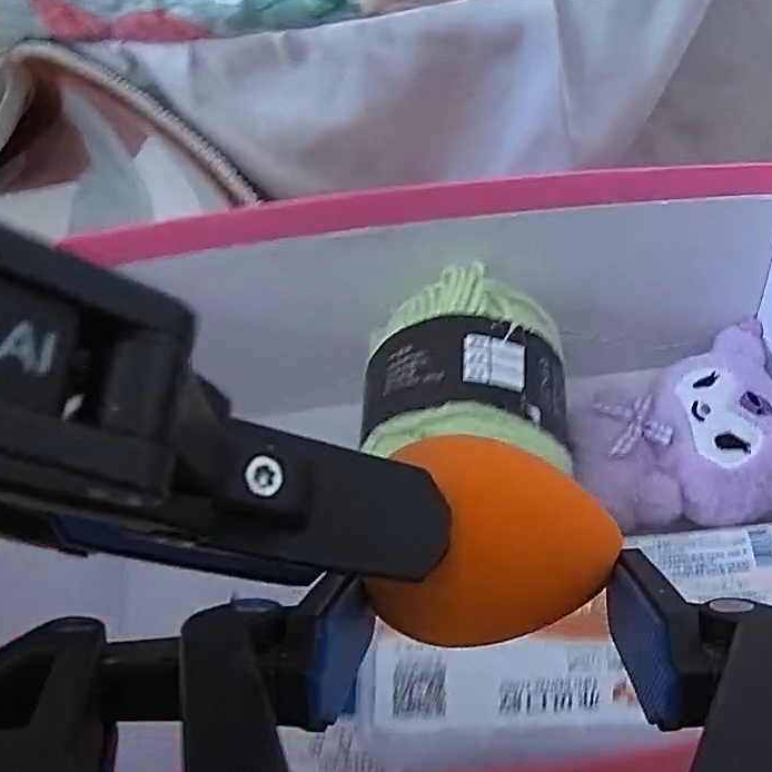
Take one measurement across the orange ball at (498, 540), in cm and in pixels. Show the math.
Real size ~ 3.2 cm
Endpoints: (477, 645), (517, 448)
Apparent size = sqrt((517 - 477)**2 + (645 - 448)**2) = 201 px
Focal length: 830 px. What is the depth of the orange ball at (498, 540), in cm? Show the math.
Depth = focal length * real size / apparent size = 830 * 3.2 / 201 = 13.2 cm
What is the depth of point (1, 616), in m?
0.202
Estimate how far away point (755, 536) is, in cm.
28.0
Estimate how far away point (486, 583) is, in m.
0.124
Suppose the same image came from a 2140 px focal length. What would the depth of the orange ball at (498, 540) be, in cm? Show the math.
Depth = focal length * real size / apparent size = 2140 * 3.2 / 201 = 34.1 cm
